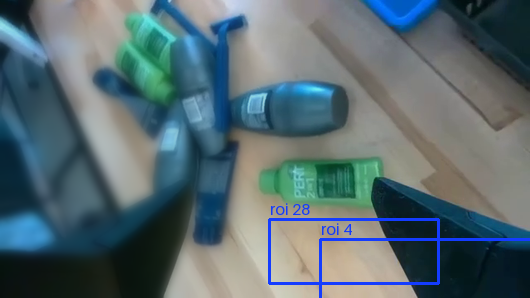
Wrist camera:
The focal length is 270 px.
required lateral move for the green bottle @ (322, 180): right
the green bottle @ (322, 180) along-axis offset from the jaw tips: 8.8 cm
